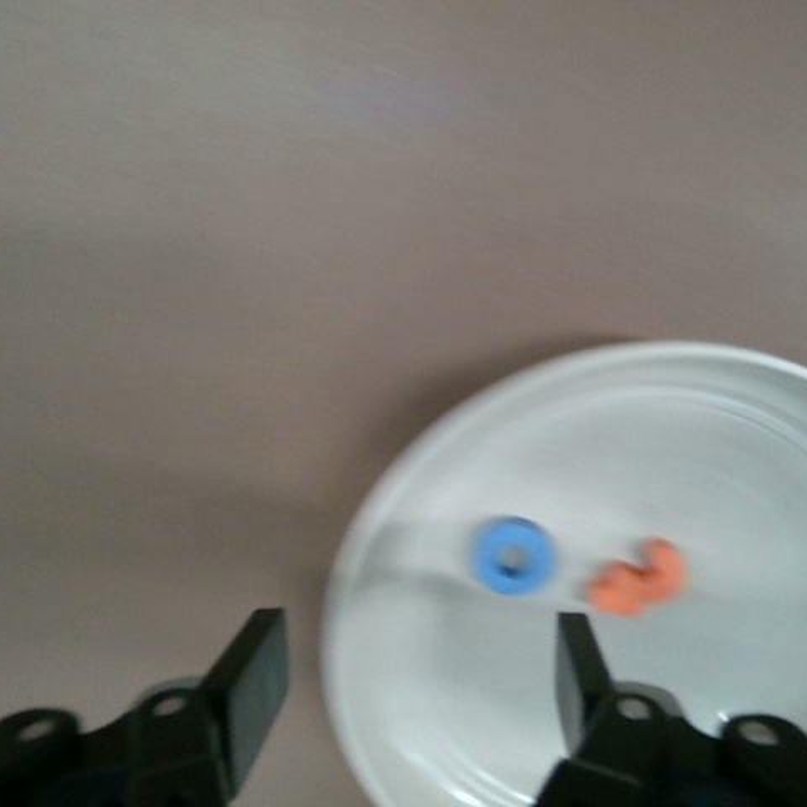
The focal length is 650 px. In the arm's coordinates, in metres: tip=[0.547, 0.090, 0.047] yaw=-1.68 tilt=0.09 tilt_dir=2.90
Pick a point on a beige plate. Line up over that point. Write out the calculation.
Beige plate: at (767, 473)
Spot straight below the gripper: (434, 567)
Offset right in the picture ~ 0.103 m
Offset up in the picture ~ 0.030 m
Picture right, in the arm's axes = (cos(yaw), sin(yaw)) = (cos(-1.68), sin(-1.68)) = (-0.109, -0.994)
Picture up, in the arm's axes = (-sin(yaw), cos(yaw)) = (0.994, -0.109)
Move = offset right * picture right + offset up * picture up = 0.103 * (-0.109, -0.994) + 0.030 * (0.994, -0.109) = (0.019, -0.106) m
New position = tip + move = (0.547, 0.090) + (0.019, -0.106) = (0.566, -0.016) m
Distance to move = sqrt(0.019**2 + (-0.106)**2) = 0.108 m
Lined up already (within 0.02 m)? 0.108 >= 0.02, so no
